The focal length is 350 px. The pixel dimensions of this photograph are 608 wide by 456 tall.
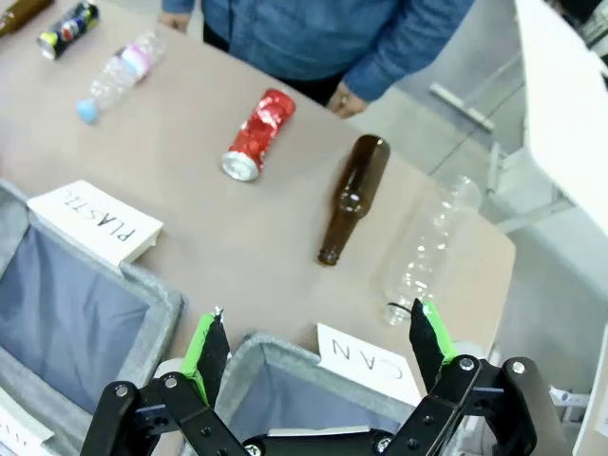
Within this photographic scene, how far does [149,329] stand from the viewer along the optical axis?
1.098 ft

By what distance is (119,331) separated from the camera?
0.332 metres

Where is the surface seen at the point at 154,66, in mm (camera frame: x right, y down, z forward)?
(-194, -234, 405)

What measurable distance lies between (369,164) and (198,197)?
20.0cm

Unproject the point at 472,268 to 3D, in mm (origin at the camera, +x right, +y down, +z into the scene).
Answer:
(220, 38, 395)

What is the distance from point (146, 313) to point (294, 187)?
0.710 ft

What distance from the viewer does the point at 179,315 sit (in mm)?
336

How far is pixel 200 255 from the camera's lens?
36.1 centimetres

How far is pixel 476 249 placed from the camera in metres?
0.402

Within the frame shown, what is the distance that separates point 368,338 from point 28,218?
0.421 meters

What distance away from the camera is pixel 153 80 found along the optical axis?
1.319 feet

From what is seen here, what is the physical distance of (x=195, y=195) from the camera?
0.377 metres

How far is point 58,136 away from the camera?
365 millimetres

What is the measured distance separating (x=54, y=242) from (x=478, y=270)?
1.682 feet

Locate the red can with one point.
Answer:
(257,135)
